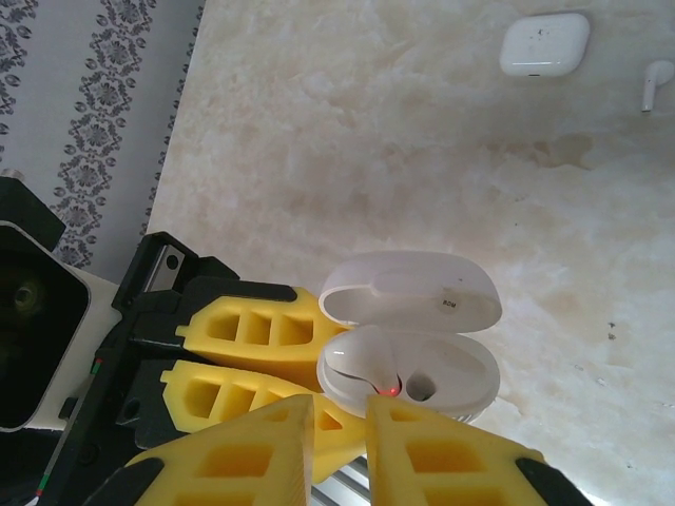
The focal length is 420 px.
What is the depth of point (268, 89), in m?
0.500
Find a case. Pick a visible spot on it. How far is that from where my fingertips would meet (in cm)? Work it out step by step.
Where the fingertips would meet: at (340, 414), depth ≈ 9.3 cm
Case: at (448, 368), depth ≈ 10.2 cm
Ahead = object depth − fingertip depth = 10.2 − 9.3 = 0.9 cm
Right of the fingertips ≈ 2.7 cm
Down from the fingertips ≈ -0.8 cm
Total distance = √(ahead² + right² + down²) = √(0.9² + 2.7² + (-0.8)²) = 3.0 cm
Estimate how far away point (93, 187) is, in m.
0.602
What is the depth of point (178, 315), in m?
0.136
